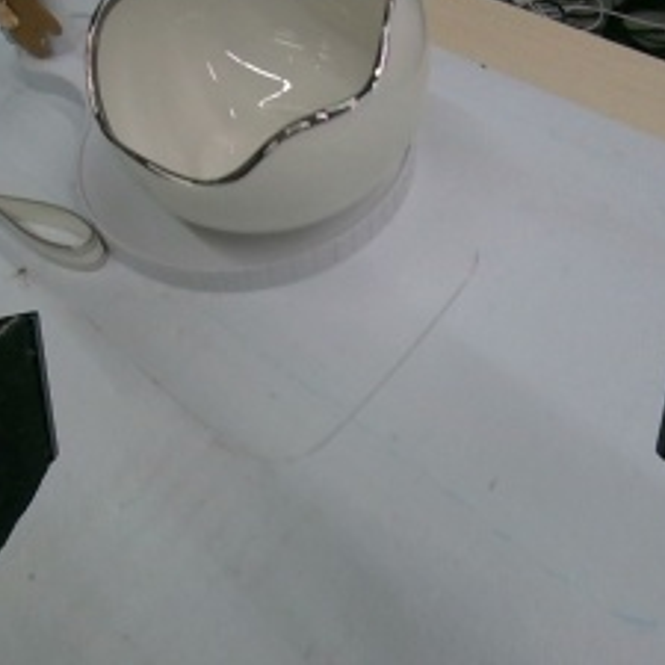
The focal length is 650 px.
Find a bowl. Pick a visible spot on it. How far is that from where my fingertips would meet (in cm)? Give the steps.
Where the fingertips would meet: pixel (336, 347), depth ≈ 11.2 cm
Bowl: pixel (258, 81), depth ≈ 30.6 cm
Forward = object depth − fingertip depth = 30.6 − 11.2 = 19.4 cm
Right of the fingertips ≈ -2.2 cm
Down from the fingertips ≈ -11.5 cm
Distance = √(forward² + right² + down²) = √(19.4² + (-2.2)² + (-11.5)²) = 22.7 cm
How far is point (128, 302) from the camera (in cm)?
28.5
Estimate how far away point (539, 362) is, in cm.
24.8
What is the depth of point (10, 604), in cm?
22.0
